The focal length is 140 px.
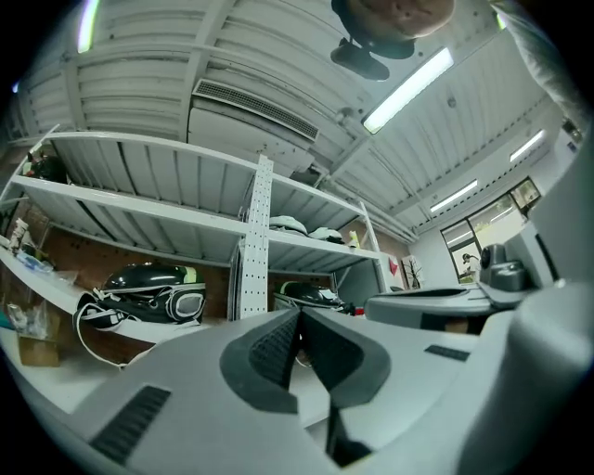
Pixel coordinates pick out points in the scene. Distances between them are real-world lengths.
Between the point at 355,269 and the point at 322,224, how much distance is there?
1.779 ft

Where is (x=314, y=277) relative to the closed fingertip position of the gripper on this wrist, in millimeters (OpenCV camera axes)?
(170, 351, 1314)

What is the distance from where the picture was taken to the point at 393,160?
1698mm

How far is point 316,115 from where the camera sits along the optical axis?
4.034 ft

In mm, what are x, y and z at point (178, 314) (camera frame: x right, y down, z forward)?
(-407, 261, 359)

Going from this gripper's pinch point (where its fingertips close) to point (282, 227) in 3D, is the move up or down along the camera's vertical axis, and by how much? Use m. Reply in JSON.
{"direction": "up", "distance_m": 0.114}

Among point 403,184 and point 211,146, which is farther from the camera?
point 403,184

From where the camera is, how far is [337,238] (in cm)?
90.7

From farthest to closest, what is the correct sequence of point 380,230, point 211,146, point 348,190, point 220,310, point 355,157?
point 380,230 > point 348,190 > point 355,157 > point 211,146 > point 220,310

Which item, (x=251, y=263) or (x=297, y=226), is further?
(x=297, y=226)

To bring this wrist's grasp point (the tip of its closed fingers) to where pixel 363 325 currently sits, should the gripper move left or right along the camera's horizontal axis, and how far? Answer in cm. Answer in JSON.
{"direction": "right", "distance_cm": 3.0}

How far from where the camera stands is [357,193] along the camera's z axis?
2.38m

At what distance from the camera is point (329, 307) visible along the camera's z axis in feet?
2.17

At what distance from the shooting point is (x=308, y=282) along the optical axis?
53.73 inches

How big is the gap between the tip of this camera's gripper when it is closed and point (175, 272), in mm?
582

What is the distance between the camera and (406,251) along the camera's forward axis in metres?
3.53

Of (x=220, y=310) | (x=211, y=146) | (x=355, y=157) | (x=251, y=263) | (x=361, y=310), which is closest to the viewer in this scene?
(x=251, y=263)

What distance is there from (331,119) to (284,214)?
49.14 inches

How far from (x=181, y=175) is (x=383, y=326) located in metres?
1.13

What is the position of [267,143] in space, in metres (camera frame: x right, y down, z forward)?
(-0.292, -0.957, 1.214)

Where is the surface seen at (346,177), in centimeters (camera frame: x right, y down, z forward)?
(79.2, -99.0, 206.1)

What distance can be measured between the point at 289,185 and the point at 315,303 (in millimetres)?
719

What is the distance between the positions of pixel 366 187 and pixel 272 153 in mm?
1752

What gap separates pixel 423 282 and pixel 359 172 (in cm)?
306.1

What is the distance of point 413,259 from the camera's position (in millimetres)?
2658

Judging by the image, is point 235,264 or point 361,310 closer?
point 361,310

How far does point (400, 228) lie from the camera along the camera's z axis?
2.94 m
